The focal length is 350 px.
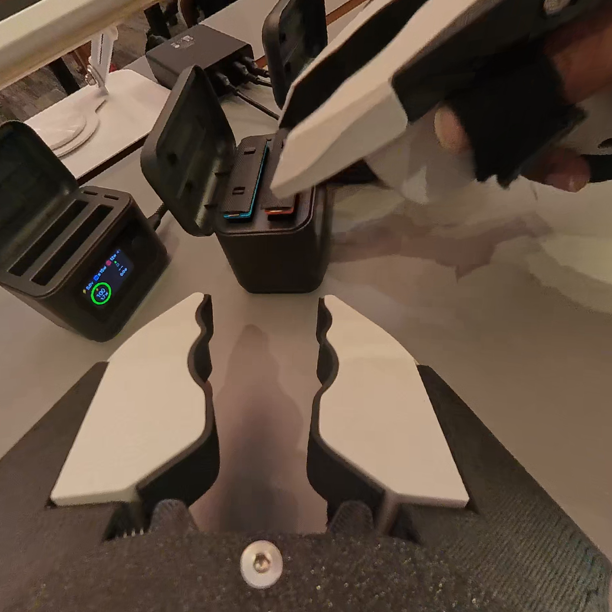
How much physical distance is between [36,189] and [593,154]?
266 millimetres

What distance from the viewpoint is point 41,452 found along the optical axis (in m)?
0.061

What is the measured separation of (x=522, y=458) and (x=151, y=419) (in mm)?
139

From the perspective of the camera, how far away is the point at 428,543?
0.056m

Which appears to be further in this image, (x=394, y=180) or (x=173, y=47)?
(x=173, y=47)

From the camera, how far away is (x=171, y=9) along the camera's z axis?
2254mm

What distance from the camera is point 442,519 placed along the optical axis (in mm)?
60

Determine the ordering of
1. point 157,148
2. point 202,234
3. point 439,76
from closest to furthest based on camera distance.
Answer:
point 439,76, point 157,148, point 202,234

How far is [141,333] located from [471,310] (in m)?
0.150

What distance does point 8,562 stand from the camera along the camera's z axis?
4.5cm

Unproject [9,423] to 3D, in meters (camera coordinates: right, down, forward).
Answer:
(-0.163, 0.065, 0.171)

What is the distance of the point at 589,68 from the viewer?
10.3 centimetres

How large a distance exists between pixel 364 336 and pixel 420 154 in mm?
70

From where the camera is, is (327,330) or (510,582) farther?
(327,330)

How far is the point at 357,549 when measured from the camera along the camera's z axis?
0.164 ft

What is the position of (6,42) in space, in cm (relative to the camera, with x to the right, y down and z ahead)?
(-16.9, -14.8, 18.7)

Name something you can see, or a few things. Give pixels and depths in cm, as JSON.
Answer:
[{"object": "grey bench", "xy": [526, 357], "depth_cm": 16.2}, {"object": "black power box", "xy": [197, 52], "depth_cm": 33.0}]

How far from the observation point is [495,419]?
14.9 cm
